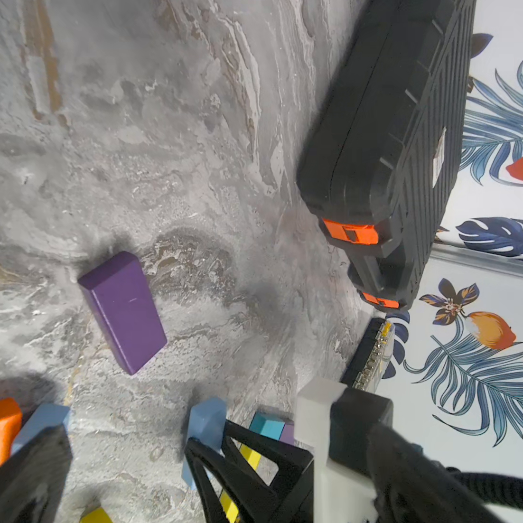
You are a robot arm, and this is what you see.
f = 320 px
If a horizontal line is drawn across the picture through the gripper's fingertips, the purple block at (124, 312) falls above it.
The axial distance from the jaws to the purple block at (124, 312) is 8 centimeters.
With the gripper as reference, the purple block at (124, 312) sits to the left.
